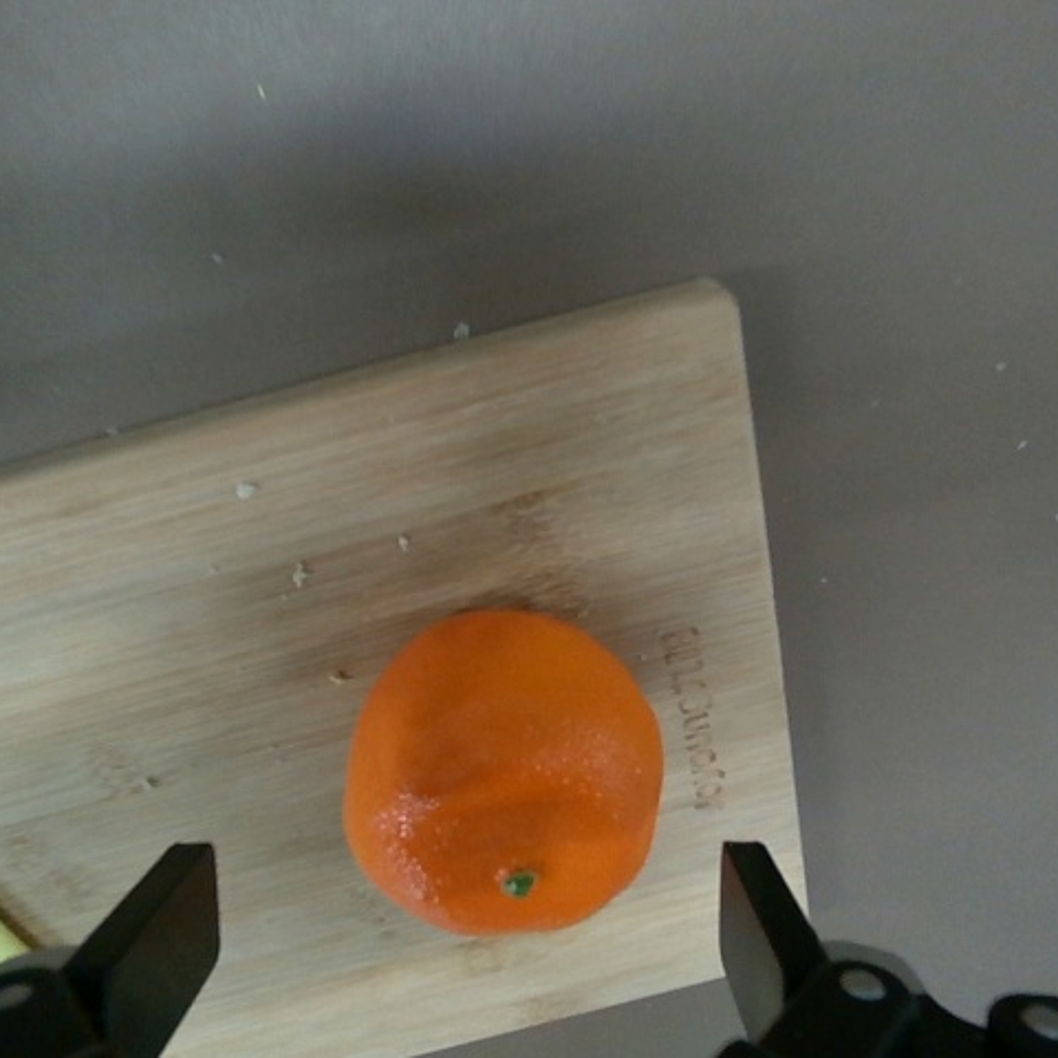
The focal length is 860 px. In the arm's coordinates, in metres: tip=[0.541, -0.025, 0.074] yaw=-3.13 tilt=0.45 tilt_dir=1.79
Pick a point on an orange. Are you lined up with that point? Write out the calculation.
Orange: at (505, 772)
Spot straight below the gripper: (468, 821)
Error right in the picture ≈ 0.008 m
Error up in the picture ≈ 0.009 m
Picture right, in the arm's axes = (cos(yaw), sin(yaw)) = (cos(-3.13), sin(-3.13)) = (-1.000, -0.012)
Picture up, in the arm's axes = (-sin(yaw), cos(yaw)) = (0.012, -1.000)
Move = error right × picture right + error up × picture up = 0.008 × (-1.000, -0.012) + 0.009 × (0.012, -1.000) = (-0.008, -0.009) m
Goal = tip + move = (0.541, -0.025) + (-0.008, -0.009) = (0.533, -0.034) m
Distance to move = √((-0.008)² + (-0.009)²) = 0.012 m
Lined up (within 0.02 m)? 0.012 < 0.02, so yes
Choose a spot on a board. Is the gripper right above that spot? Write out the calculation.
Board: at (100, 655)
Spot straight below the gripper: (468, 821)
Error right in the picture ≈ -0.087 m
Error up in the picture ≈ 0.009 m
Picture right, in the arm's axes = (cos(yaw), sin(yaw)) = (cos(-3.13), sin(-3.13)) = (-1.000, -0.012)
Picture up, in the arm's axes = (-sin(yaw), cos(yaw)) = (0.012, -1.000)
Move = error right × picture right + error up × picture up = -0.087 × (-1.000, -0.012) + 0.009 × (0.012, -1.000) = (0.087, -0.008) m
Goal = tip + move = (0.541, -0.025) + (0.087, -0.008) = (0.628, -0.033) m
Distance to move = √(0.087² + (-0.008)²) = 0.087 m
Lined up (within 0.02 m)? 0.087 ≥ 0.02, so no
